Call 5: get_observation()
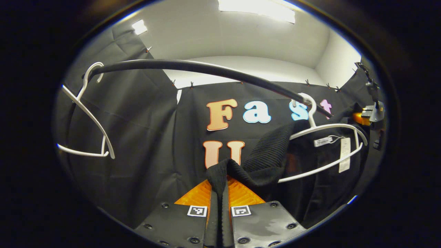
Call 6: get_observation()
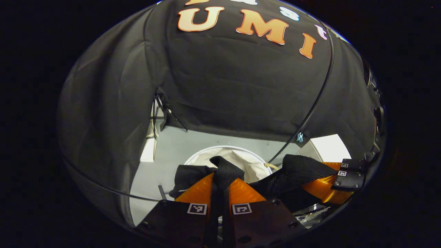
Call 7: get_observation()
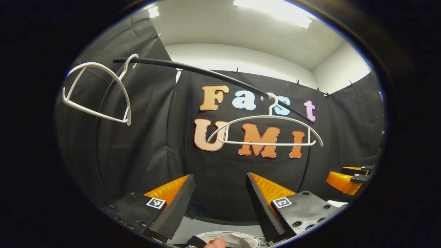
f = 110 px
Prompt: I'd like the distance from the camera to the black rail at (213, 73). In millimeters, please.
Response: approx. 244 mm

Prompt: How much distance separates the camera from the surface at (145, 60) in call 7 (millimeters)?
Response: approx. 166 mm

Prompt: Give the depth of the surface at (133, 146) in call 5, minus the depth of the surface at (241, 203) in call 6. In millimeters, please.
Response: 440 mm

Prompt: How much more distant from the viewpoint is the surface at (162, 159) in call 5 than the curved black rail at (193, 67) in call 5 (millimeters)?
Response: approx. 631 mm

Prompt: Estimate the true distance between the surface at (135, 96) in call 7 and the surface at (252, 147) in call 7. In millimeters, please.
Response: approx. 1031 mm

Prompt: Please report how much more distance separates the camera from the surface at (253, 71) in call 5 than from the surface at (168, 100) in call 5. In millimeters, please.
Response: approx. 395 mm

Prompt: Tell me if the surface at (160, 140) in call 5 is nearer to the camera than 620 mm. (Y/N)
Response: N

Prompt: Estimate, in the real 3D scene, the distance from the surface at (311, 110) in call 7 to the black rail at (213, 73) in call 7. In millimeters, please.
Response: approx. 1082 mm

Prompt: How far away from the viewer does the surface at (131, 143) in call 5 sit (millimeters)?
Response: approx. 493 mm

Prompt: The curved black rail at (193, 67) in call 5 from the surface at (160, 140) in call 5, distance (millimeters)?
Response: approx. 834 mm

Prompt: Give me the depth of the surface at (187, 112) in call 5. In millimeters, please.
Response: approx. 1046 mm

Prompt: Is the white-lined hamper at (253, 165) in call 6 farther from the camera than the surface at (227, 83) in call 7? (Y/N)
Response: N

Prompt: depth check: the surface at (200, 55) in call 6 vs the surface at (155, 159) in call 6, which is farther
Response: the surface at (155, 159) in call 6

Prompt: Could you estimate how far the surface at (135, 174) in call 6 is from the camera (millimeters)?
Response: approx. 648 mm

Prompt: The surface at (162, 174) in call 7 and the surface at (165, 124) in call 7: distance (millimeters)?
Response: approx. 555 mm

